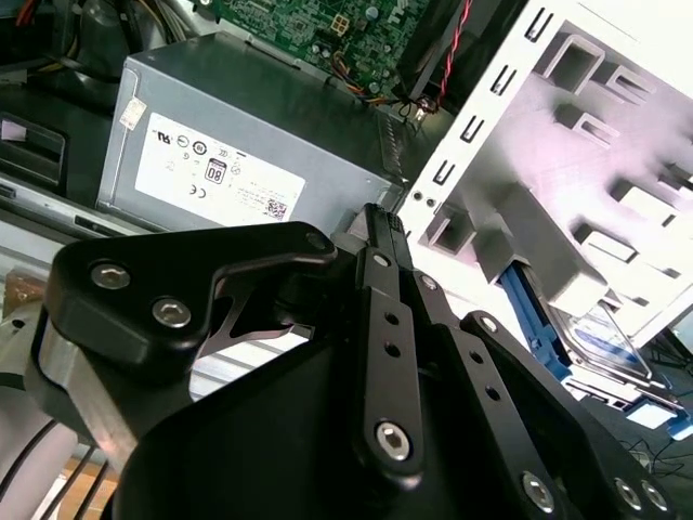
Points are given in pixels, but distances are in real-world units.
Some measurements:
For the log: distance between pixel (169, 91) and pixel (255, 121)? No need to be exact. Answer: Roughly 4 centimetres.
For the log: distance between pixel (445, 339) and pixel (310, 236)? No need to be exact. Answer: Roughly 5 centimetres.
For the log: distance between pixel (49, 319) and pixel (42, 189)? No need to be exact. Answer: Roughly 18 centimetres.
